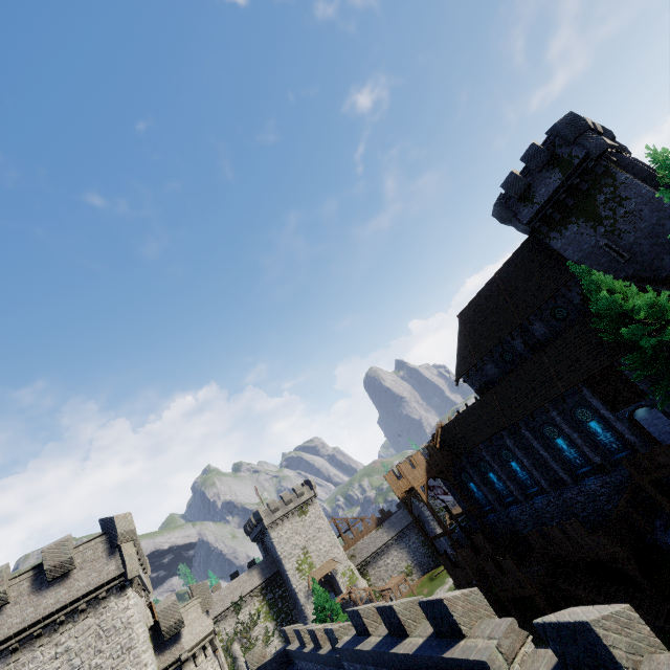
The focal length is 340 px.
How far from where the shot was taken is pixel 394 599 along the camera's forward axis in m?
55.4

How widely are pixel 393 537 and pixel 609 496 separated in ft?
147

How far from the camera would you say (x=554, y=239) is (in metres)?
25.8

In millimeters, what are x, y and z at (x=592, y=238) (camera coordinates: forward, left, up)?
(24016, -18424, 6942)

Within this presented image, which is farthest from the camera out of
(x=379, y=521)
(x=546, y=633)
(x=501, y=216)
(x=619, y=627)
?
(x=379, y=521)

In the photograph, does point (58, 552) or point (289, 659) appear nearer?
point (58, 552)

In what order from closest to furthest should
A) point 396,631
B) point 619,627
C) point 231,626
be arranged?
point 619,627, point 396,631, point 231,626

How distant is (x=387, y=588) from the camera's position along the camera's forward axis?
170ft

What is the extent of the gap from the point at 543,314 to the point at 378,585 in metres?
53.1

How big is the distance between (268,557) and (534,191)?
60363 millimetres

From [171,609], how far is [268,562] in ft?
112

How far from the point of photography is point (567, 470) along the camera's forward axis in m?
26.2

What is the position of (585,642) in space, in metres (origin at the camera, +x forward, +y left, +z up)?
(6.21, -4.65, -5.70)

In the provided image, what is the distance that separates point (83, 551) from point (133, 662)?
6.94 metres

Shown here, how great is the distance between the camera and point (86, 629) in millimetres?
19281

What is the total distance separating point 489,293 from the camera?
3325 cm

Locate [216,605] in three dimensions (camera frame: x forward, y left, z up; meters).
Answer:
(47.97, 17.01, -38.75)

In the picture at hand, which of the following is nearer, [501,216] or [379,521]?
[501,216]

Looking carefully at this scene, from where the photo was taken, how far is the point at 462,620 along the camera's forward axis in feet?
29.6

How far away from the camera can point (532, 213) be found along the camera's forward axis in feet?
85.5

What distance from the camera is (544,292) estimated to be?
2708 cm

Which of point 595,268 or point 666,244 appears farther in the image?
point 595,268

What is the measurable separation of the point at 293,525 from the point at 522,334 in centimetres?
4731
